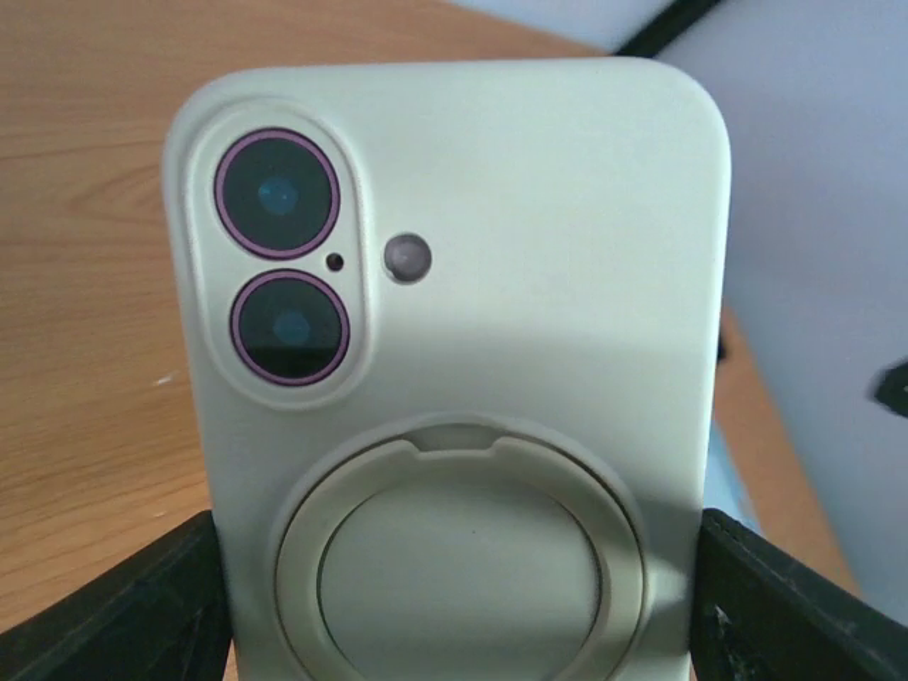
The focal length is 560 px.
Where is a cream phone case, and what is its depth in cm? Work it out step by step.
Location: (470, 355)
Edge pixels: (192, 370), (714, 370)
Apparent size = 714 - 192 = 522 px
True size ~ 6.9 cm
Distance = focal length * true size / apparent size = 560 * 6.9 / 522 = 7.4 cm
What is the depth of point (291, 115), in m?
0.07
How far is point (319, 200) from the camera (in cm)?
6.7
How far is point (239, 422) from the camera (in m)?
0.07
